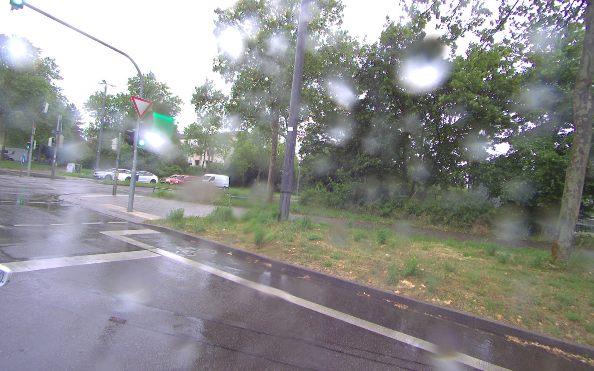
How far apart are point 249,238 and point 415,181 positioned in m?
14.9

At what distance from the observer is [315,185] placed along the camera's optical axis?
98.4 feet

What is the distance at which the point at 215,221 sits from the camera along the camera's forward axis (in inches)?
377

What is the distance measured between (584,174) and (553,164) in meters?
7.22

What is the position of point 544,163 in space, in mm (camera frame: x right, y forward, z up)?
(10217, 12688, 1233)

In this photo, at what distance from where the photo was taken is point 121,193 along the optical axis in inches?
739

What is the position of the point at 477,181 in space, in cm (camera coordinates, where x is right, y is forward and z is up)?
(858, 1460, 56)

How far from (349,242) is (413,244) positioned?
185 centimetres

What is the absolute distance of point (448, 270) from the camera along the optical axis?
20.1ft

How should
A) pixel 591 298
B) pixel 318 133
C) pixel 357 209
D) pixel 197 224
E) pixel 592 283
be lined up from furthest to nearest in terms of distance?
pixel 318 133, pixel 357 209, pixel 197 224, pixel 592 283, pixel 591 298

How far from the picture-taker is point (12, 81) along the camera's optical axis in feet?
121

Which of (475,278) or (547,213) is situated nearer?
(475,278)

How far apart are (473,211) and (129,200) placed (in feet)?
52.2

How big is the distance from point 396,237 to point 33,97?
49.2m

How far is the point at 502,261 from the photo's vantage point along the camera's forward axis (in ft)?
22.0

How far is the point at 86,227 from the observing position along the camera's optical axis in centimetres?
757

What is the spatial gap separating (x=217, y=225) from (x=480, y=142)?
1416 centimetres

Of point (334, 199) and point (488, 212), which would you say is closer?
point (488, 212)

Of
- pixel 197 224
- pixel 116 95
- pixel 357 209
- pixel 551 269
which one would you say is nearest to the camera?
pixel 551 269

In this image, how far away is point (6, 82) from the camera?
3722 cm

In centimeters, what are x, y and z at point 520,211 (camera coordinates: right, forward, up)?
(975, 1341, -76)

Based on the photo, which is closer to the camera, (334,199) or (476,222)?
(476,222)

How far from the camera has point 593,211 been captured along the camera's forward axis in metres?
12.7
